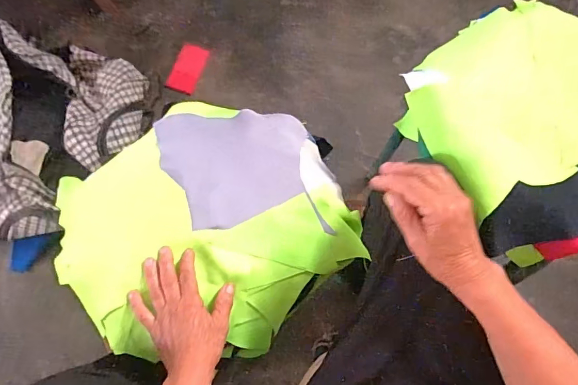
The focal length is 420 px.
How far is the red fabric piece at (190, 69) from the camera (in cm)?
107.0
